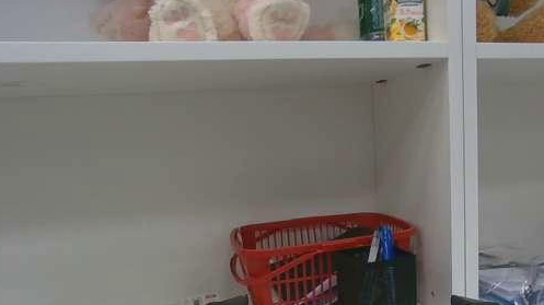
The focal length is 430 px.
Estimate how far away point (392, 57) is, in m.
0.474
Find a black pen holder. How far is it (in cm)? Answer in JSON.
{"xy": [377, 292], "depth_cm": 47.2}
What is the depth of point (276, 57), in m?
0.435
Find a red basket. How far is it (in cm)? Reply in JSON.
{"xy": [285, 257], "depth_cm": 52.5}
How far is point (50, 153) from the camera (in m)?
0.597
